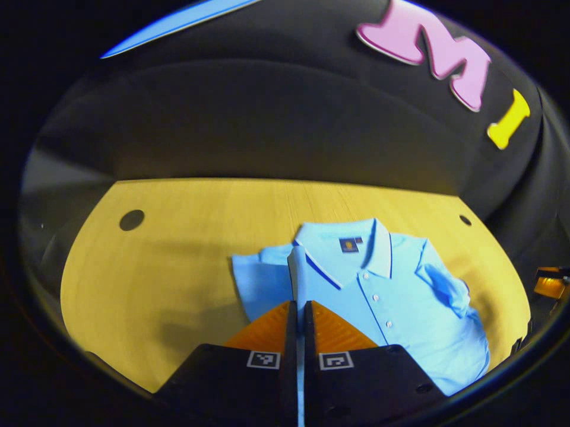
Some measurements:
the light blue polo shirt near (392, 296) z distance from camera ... 206 millimetres.
